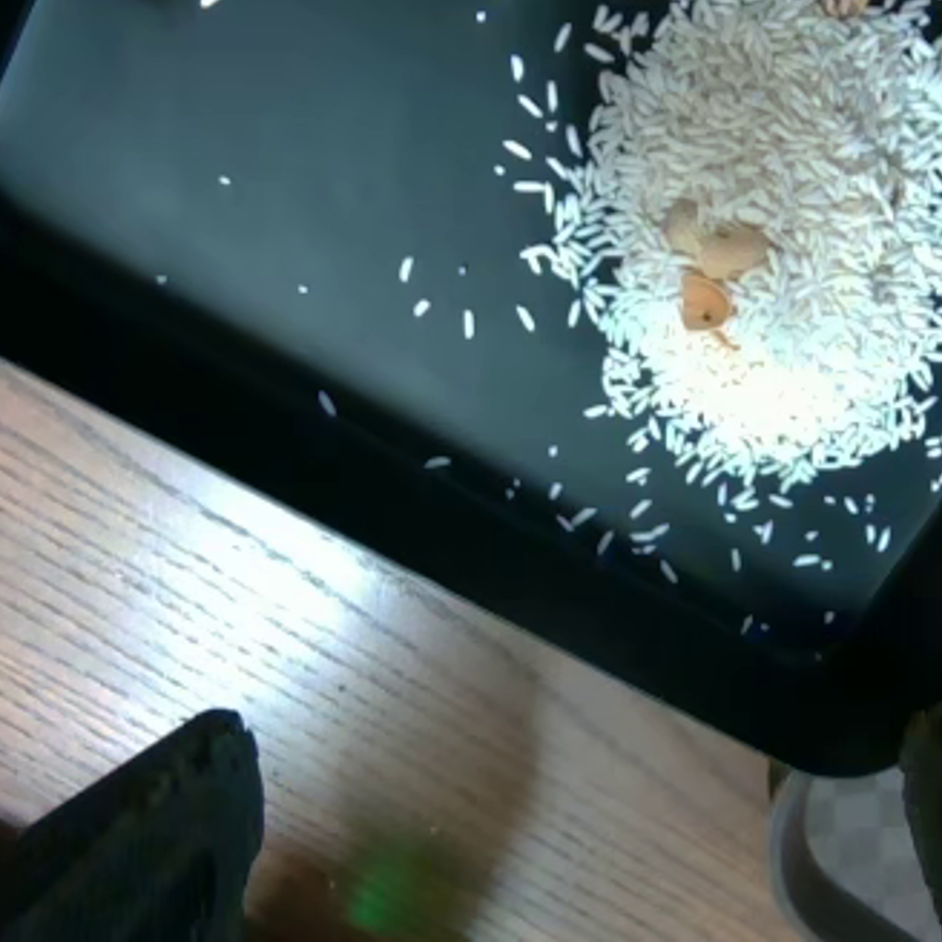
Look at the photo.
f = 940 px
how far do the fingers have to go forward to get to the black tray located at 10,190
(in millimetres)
146mm
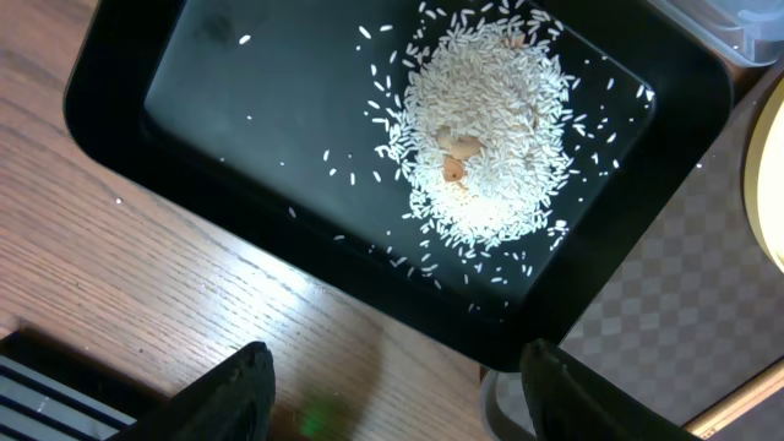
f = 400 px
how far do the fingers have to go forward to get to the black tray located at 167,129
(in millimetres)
146mm
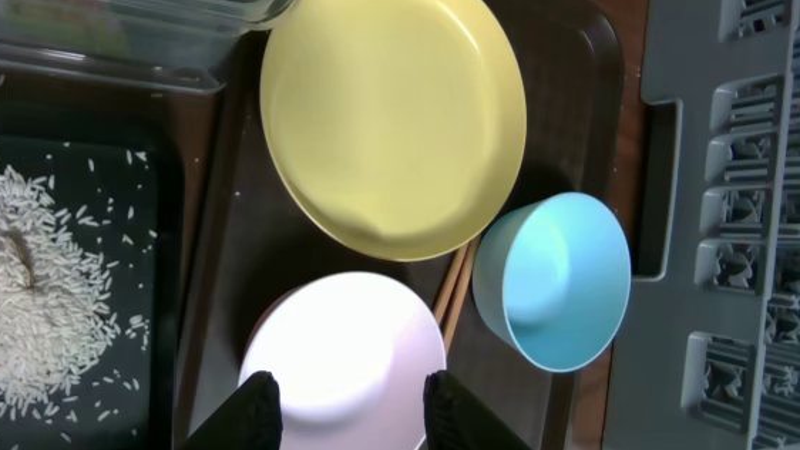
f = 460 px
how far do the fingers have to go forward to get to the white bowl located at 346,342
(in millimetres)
158mm
